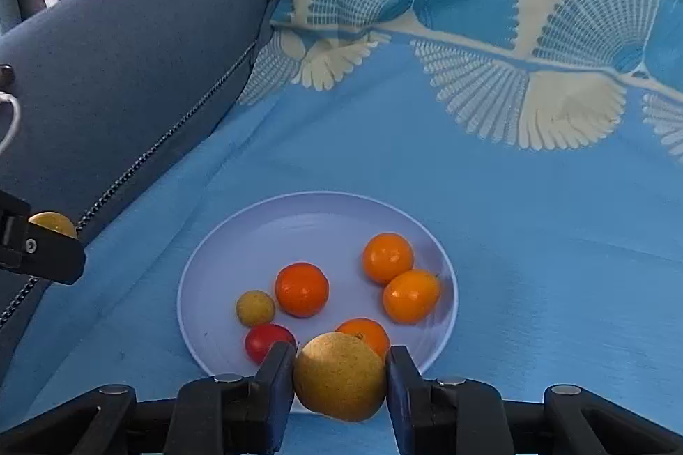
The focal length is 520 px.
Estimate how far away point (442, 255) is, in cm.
37.0
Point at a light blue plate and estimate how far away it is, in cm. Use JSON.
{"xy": [320, 228], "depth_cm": 41.3}
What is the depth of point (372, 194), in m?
0.456
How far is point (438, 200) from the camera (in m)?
0.448
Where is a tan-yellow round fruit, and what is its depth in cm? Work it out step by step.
Location: (336, 375)
Edge pixels: (328, 415), (354, 335)
Apparent span = √((354 − 328)² + (415 − 335)²) = 84 px
True span ≈ 2.1 cm
Depth = focal length × true span ÷ apparent span = 520 × 2.1 ÷ 84 = 13.0 cm
